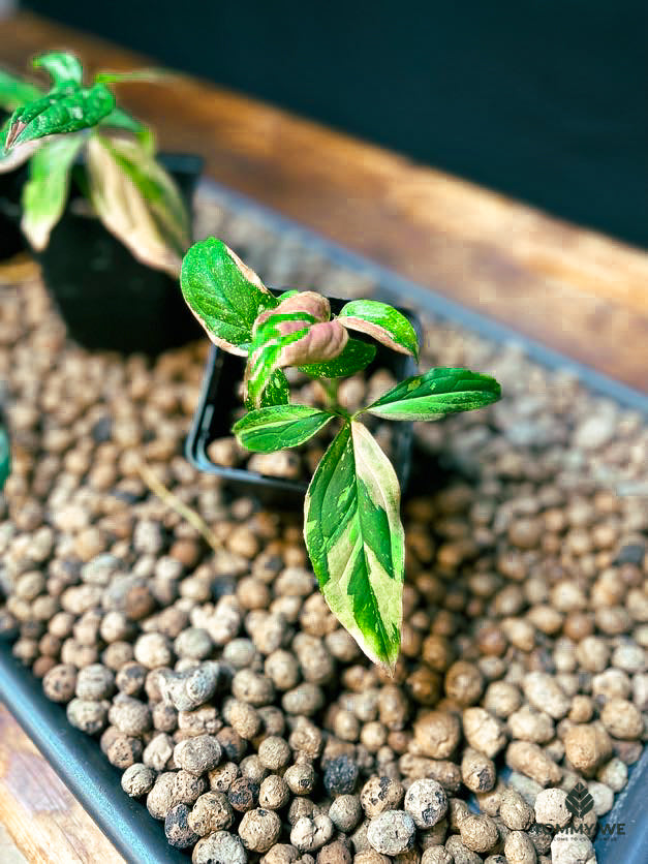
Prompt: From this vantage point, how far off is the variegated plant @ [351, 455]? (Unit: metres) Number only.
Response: 0.347

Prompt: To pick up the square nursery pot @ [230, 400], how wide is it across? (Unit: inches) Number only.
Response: 2.8

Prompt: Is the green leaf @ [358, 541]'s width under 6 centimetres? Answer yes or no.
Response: Yes

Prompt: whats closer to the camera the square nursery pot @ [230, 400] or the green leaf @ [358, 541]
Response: green leaf

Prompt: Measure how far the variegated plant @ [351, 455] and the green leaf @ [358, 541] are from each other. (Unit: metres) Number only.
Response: 0.025

